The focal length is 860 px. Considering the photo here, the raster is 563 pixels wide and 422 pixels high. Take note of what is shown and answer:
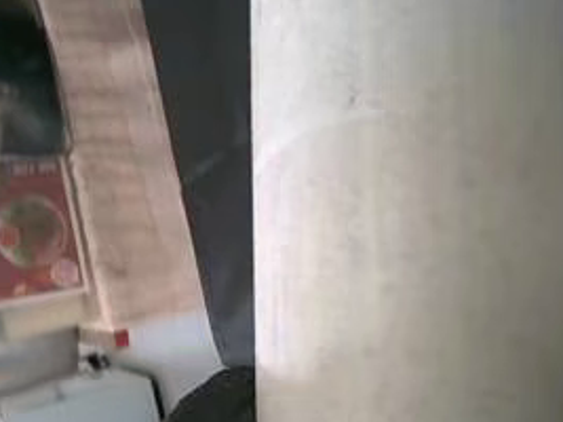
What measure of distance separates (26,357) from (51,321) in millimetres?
206

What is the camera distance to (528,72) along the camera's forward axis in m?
0.075

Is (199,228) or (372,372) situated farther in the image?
(199,228)

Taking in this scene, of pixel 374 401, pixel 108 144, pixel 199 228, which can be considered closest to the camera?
pixel 374 401

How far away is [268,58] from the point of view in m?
0.085

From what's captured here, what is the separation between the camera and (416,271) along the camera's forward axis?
0.070 m

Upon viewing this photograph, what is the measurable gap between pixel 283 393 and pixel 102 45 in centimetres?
100.9

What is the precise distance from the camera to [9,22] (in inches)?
41.27

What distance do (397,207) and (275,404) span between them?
0.020 m

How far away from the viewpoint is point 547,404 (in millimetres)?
69

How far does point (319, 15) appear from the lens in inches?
3.14

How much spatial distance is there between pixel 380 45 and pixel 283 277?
22 millimetres

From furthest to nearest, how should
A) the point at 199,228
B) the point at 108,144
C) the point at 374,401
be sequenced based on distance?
the point at 108,144, the point at 199,228, the point at 374,401

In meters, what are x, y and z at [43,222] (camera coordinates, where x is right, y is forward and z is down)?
(-0.276, 1.043, 0.016)

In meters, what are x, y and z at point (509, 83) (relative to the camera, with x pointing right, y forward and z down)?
(0.020, 0.074, -0.011)

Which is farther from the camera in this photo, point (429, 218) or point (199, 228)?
point (199, 228)

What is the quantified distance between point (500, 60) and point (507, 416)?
30mm

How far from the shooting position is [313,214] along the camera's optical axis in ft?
0.250

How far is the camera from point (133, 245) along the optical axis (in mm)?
1040

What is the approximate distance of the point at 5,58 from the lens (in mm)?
1033

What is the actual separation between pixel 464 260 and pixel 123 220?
3.245 feet

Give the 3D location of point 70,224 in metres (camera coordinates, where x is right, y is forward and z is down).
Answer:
(-0.246, 1.051, 0.018)

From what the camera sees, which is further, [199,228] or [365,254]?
[199,228]
